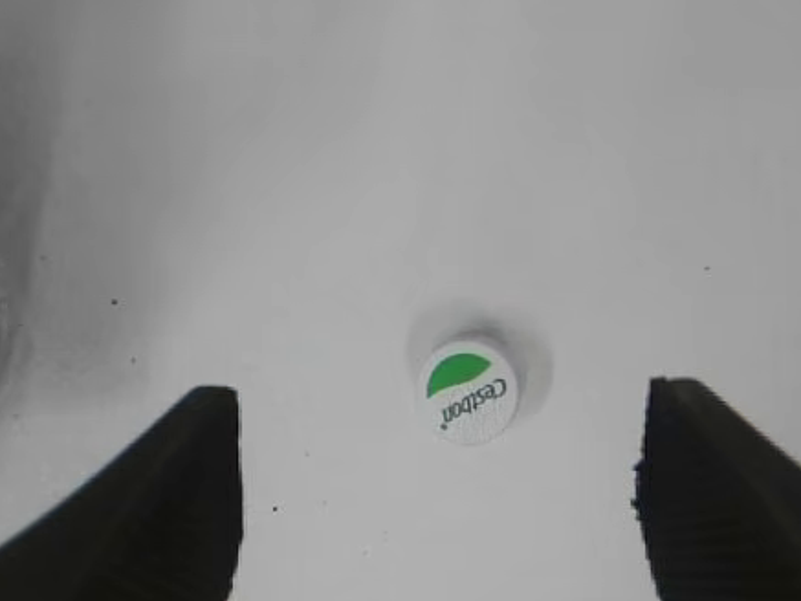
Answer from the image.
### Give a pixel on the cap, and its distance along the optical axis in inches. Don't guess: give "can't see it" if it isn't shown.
x=466, y=387, 10.9 in

